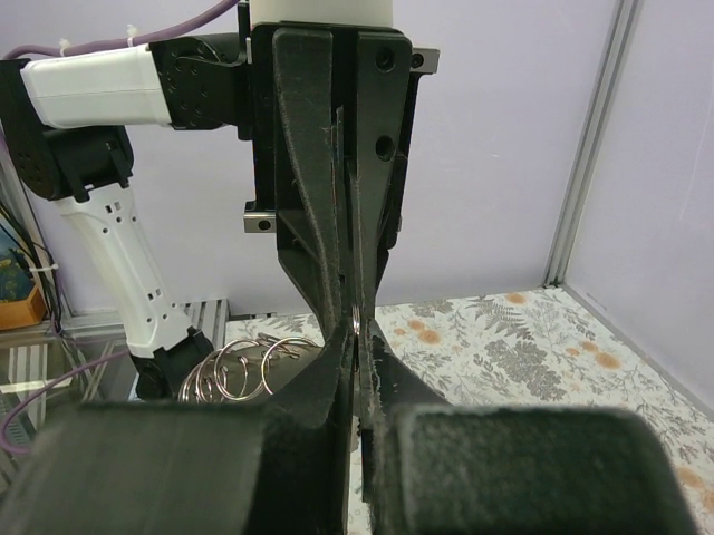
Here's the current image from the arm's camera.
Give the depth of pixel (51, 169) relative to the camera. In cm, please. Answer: Looks like 38.8 cm.
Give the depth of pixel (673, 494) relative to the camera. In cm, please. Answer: Looks like 3.0 cm.
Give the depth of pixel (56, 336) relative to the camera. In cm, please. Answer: Looks like 76.8 cm.
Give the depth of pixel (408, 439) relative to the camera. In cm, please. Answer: Looks like 3.3 cm.
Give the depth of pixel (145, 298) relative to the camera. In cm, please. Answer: Looks like 48.2 cm.
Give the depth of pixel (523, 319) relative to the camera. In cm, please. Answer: Looks like 83.8 cm.
